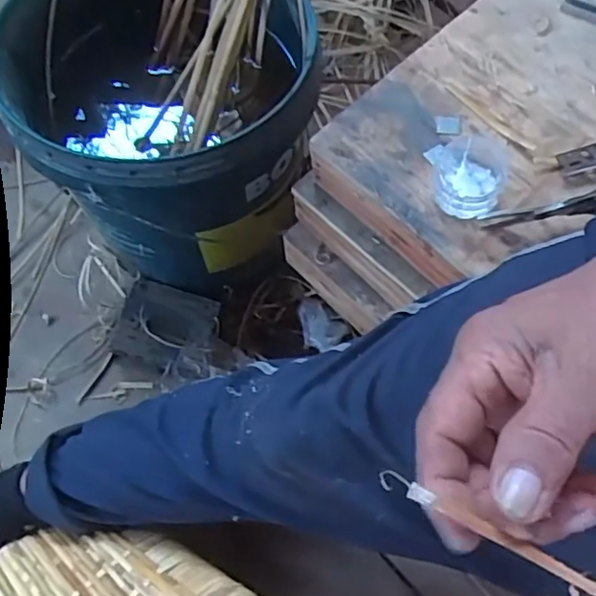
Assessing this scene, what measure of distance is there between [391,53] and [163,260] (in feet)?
1.49

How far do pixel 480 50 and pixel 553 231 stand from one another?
18.4 cm

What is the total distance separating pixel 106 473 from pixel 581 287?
1.427 feet

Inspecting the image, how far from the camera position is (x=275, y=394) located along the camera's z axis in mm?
448

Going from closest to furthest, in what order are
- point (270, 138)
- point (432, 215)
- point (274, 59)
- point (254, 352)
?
point (432, 215) → point (270, 138) → point (274, 59) → point (254, 352)

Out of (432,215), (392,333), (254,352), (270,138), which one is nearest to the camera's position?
(392,333)

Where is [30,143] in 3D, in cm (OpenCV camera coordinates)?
(-22.9, -13.3, 53.2)

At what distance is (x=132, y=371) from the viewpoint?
0.77 meters

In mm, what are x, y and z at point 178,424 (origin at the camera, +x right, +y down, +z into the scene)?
(-97, 102, 514)

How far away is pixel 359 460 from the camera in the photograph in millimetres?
413

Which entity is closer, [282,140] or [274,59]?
[282,140]

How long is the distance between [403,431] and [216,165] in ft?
0.89

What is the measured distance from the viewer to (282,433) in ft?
1.41

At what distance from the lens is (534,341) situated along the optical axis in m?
0.22

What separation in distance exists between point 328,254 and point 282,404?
0.730 feet

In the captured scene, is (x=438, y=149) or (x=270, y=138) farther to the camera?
(x=270, y=138)

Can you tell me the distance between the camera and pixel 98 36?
68.1 cm

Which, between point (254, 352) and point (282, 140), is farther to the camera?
point (254, 352)

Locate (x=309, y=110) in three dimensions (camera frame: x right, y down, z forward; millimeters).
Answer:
(11, -184, 604)

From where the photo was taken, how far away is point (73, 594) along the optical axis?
0.55m

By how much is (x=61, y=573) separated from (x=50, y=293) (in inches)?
14.46

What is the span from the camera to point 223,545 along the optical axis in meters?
0.66

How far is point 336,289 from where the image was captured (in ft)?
2.03
